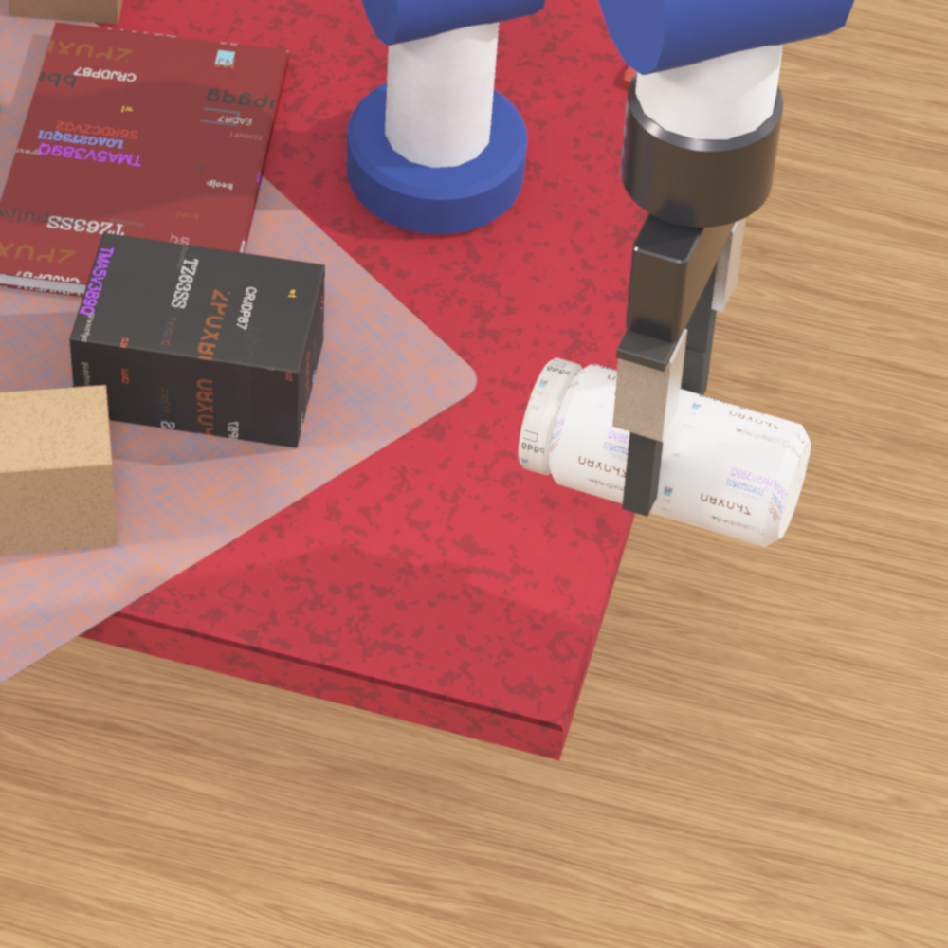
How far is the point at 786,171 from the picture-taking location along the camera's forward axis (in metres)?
2.572

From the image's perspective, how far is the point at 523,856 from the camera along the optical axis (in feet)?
6.948

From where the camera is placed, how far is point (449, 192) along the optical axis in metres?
1.609

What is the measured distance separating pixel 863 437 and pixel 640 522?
8.17 inches

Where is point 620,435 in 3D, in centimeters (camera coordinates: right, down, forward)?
(6.8, -1.8, 137.9)

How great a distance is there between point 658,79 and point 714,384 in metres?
1.212

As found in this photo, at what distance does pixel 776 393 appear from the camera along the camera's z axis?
2.409 m

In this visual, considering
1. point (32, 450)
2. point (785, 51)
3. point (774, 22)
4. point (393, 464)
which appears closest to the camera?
point (774, 22)

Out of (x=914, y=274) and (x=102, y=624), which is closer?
(x=102, y=624)

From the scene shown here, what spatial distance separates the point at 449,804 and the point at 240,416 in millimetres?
687

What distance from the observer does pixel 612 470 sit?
54.48 inches

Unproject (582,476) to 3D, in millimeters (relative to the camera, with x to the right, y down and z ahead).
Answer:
(51, 1, 1393)

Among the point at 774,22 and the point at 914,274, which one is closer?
the point at 774,22

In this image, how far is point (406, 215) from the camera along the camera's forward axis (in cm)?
162.2

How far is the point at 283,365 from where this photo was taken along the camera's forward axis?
4.879ft

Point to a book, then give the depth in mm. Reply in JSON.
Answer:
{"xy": [136, 150], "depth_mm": 1648}

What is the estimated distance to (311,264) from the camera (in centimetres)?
153.2

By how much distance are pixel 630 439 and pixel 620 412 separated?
30 mm
